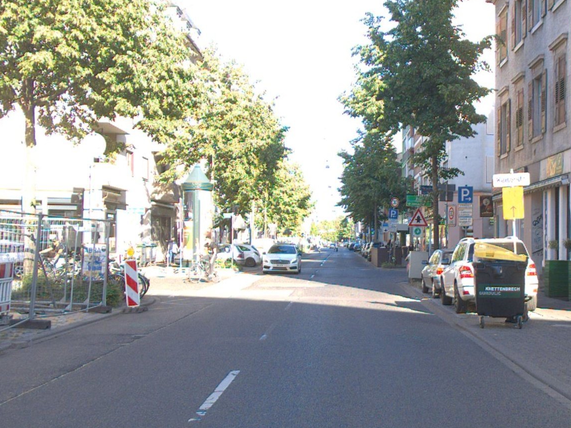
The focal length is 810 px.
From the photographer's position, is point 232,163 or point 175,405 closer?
point 175,405

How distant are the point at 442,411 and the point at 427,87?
2210cm

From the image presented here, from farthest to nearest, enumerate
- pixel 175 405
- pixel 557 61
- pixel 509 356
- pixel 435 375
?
1. pixel 557 61
2. pixel 509 356
3. pixel 435 375
4. pixel 175 405

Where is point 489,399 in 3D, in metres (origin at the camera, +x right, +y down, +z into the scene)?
(2.08, 1.81, 8.07)

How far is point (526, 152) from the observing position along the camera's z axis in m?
29.9

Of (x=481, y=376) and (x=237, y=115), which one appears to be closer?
(x=481, y=376)

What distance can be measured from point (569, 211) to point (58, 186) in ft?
82.9

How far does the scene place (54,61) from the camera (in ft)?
60.4

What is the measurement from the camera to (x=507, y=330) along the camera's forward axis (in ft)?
47.1

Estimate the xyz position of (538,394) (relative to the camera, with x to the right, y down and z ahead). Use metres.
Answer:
(2.69, 1.83, 8.34)

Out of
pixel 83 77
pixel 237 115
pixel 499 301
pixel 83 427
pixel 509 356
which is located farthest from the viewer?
pixel 237 115

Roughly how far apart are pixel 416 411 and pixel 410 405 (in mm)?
271

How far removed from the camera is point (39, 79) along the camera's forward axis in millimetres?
18933

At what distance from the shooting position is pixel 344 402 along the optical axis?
7.90 m

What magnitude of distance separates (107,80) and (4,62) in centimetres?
237

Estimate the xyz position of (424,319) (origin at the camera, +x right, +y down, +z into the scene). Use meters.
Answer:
(3.00, 2.17, 17.23)

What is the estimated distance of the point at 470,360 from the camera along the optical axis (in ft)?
35.8

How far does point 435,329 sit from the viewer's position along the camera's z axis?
15211 mm

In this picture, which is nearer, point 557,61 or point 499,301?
point 499,301

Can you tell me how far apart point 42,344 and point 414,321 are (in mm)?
7452

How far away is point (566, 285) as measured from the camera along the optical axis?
2264 centimetres

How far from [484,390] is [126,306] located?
13.1 metres

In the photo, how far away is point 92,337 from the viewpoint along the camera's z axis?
554 inches
